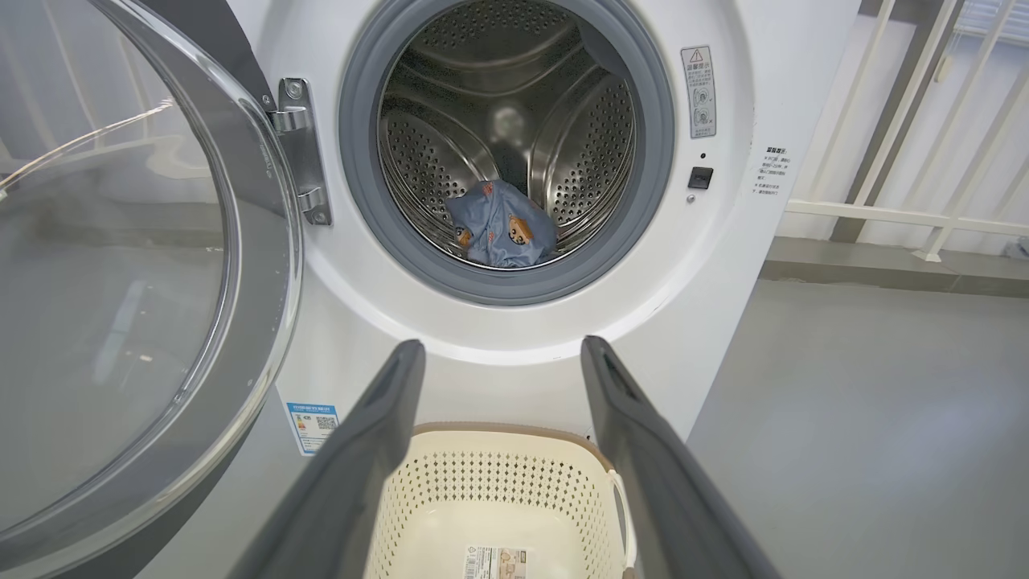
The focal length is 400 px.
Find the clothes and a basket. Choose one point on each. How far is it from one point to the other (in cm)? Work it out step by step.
Clothes: pixel (502, 233), depth ≈ 57.2 cm
Basket: pixel (498, 482), depth ≈ 53.9 cm
Gap in the image plane ≈ 34.5 cm
Depth gap = 57.2 − 53.9 = 3.3 cm
Distance = √(gap in the image plane² + depth gap²) = √(34.5² + 3.3²) = 34.7 cm
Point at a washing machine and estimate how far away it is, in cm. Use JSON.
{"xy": [722, 264], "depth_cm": 42.5}
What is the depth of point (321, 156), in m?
0.37
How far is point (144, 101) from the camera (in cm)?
21.0
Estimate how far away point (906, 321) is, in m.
1.03
